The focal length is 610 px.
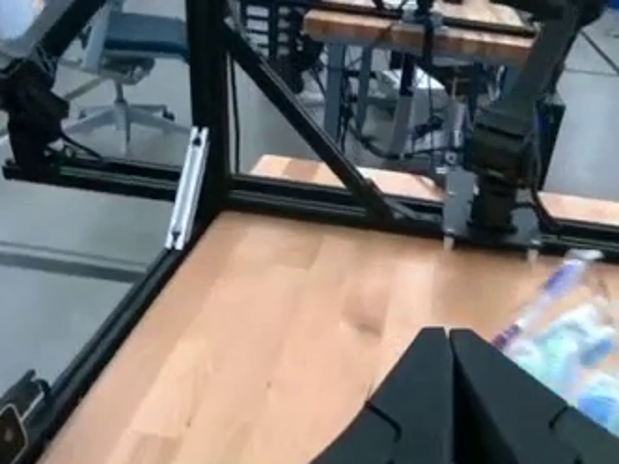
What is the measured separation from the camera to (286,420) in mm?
500

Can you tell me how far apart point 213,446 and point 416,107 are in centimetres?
284.9

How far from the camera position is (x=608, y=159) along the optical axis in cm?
316.8

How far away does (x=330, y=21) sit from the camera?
1.86 m

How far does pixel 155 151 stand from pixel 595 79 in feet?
11.11

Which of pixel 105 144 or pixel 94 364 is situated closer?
pixel 94 364

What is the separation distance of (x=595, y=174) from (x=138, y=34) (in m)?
2.27

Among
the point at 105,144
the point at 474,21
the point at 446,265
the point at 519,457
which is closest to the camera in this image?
the point at 519,457

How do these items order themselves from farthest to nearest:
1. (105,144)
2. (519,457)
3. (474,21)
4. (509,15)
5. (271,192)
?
(105,144)
(509,15)
(474,21)
(271,192)
(519,457)

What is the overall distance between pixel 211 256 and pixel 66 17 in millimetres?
360

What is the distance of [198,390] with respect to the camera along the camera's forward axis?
528mm

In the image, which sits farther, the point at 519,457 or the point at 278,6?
the point at 278,6

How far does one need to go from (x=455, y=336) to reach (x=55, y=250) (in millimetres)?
2330

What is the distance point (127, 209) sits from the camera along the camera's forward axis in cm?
251.5

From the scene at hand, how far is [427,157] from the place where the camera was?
106.07 inches

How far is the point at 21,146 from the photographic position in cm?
83.5

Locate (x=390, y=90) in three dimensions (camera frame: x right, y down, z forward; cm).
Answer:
(46.5, -79.5, 339.8)

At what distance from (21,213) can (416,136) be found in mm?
1674

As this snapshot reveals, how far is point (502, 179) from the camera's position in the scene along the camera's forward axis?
717 millimetres

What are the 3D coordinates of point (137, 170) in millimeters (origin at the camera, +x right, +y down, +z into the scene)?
(-229, -83, 867)

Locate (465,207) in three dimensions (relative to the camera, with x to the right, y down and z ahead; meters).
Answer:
(0.208, -0.032, 0.785)

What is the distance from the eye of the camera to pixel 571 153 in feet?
10.58
